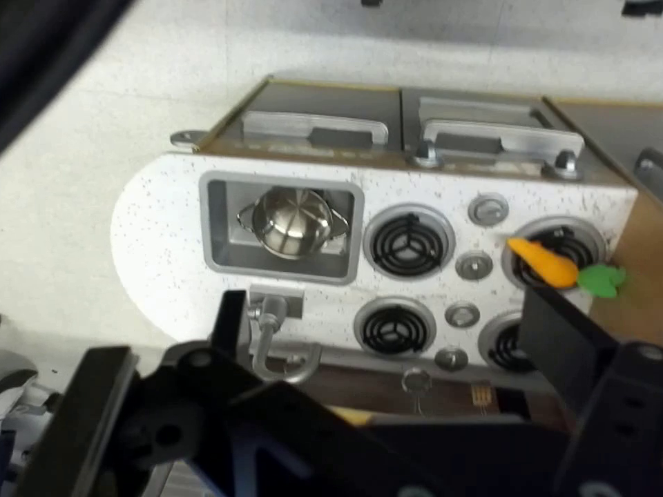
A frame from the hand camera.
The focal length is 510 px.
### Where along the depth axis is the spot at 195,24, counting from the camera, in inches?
From the look of it, the spot at 195,24 is 51.2 inches from the camera.

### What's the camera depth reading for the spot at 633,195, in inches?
The distance from the camera to the spot at 633,195 is 27.4 inches.

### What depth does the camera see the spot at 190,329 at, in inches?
Looking through the camera, the spot at 190,329 is about 37.0 inches away.

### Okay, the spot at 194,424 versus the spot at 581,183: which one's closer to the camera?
Out of the spot at 194,424 and the spot at 581,183, closest to the camera is the spot at 194,424.

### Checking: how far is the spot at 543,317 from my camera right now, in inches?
Measured from the camera, the spot at 543,317 is 6.1 inches away.

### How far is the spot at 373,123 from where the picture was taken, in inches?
The image puts the spot at 373,123 at a depth of 35.5 inches.

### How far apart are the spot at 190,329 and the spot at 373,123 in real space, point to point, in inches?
The 3D distance between the spot at 190,329 and the spot at 373,123 comes to 20.0 inches.

